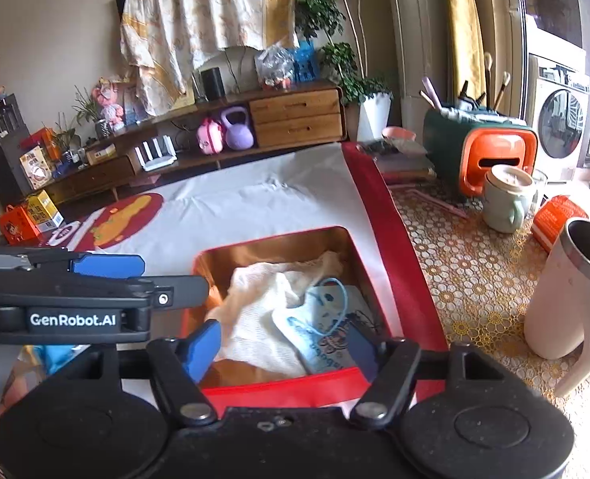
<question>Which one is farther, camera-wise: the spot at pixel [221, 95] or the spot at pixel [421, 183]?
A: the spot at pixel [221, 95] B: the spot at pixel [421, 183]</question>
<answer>A</answer>
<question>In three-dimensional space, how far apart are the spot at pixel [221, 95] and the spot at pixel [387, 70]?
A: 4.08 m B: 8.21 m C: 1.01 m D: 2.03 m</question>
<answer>C</answer>
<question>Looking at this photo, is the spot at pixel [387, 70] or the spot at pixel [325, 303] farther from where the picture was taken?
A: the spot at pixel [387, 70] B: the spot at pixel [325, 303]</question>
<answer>A</answer>
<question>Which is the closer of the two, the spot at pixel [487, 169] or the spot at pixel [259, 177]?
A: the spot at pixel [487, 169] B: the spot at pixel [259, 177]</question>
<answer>A</answer>
